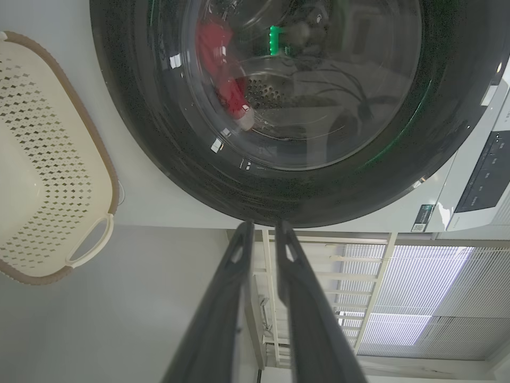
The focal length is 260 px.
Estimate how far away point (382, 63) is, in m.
0.34
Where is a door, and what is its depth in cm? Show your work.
Position in the image: (147, 133)
Opposite edges: (119, 113), (481, 113)
Size in pixels = 481 − 119 = 362 px
Actual size ≈ 46.2 cm
Depth = focal length × actual size / size in pixels = 260 × 46.2 / 362 = 33.2 cm
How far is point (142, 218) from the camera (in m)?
0.53
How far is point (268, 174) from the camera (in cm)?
40.3
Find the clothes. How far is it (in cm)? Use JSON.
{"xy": [221, 69], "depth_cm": 41.0}
